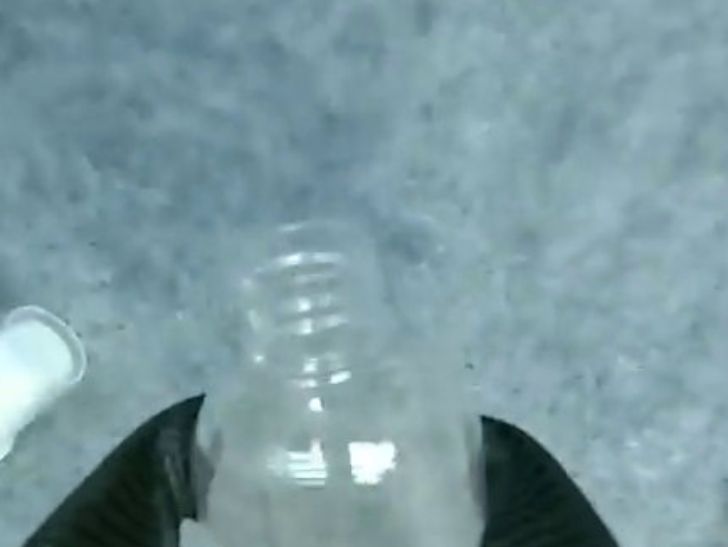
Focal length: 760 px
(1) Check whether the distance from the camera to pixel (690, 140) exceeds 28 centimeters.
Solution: No.
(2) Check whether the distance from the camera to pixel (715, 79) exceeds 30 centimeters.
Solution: No.
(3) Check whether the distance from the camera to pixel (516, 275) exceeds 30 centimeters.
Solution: No.
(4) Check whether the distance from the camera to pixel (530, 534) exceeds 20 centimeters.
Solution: No.
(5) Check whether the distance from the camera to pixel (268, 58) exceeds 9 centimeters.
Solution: Yes.
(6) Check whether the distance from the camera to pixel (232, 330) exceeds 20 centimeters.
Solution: No.
